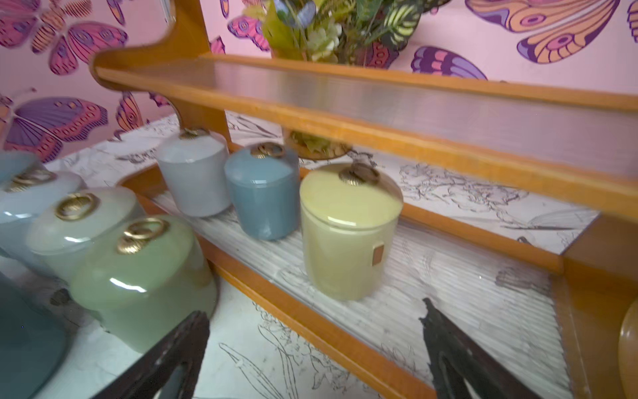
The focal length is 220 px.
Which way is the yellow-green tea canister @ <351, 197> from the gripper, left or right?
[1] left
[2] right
[2] right
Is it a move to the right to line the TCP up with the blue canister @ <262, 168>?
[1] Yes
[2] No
[2] No
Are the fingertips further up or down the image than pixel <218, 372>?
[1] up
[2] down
[1] up
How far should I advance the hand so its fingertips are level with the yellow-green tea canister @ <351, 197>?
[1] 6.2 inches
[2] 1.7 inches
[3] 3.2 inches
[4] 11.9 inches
[3] 3.2 inches
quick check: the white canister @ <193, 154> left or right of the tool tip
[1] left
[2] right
[1] left
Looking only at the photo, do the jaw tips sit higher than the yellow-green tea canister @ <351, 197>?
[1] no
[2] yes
[1] no
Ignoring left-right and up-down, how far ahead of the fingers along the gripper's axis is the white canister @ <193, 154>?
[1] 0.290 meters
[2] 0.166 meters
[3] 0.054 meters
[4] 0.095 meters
[2] 0.166 meters
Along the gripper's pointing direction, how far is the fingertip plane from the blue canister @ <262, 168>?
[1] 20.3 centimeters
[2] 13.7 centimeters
[2] 13.7 centimeters
